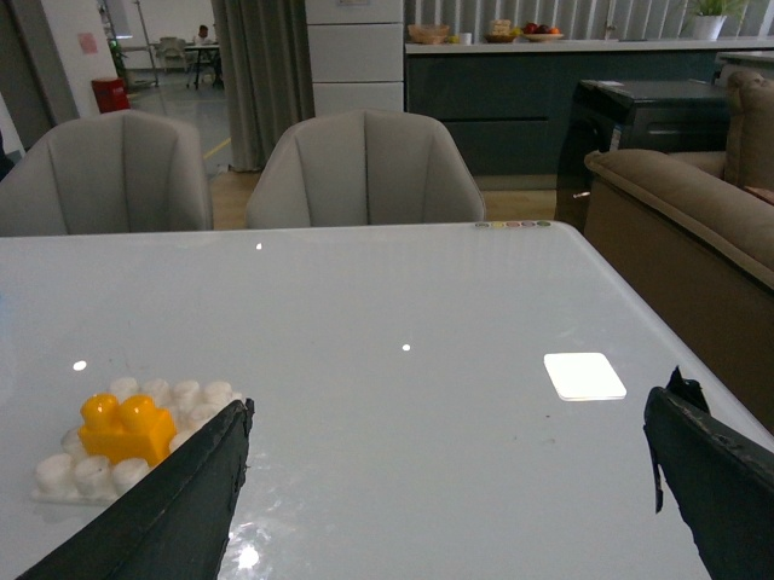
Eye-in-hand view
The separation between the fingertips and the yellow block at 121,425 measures 36.9 centimetres.
